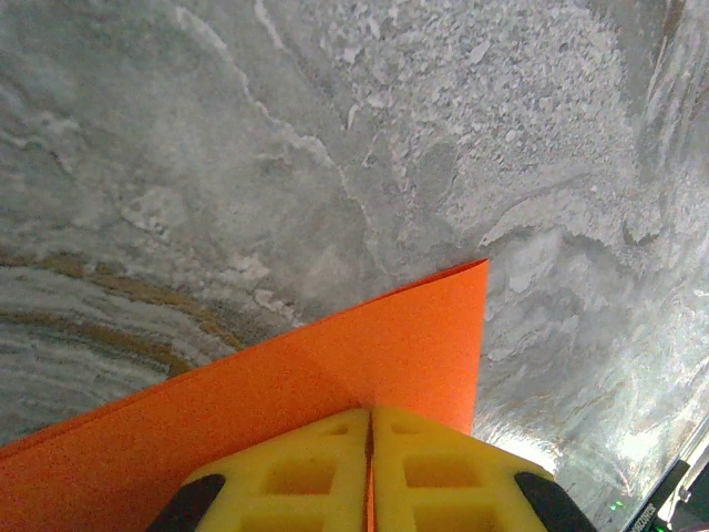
Operator: closest to cam between the spot at (583,433) and the spot at (613,299)?
Robot: the spot at (613,299)
Operator: Estimate depth: the spot at (452,67).
Robot: 3.0 inches
Operator: Tell which is farther away: the spot at (17,96) or the spot at (324,265).
Robot: the spot at (324,265)
Operator: what is distance between the spot at (583,433) and the spot at (613,299)
Robot: 2.7 inches
Operator: is the spot at (448,142) further away than 7 inches from cam
Yes or no?
Robot: no
Operator: Tell me the distance from the viewpoint to the spot at (312,195).
Robot: 2.6 inches
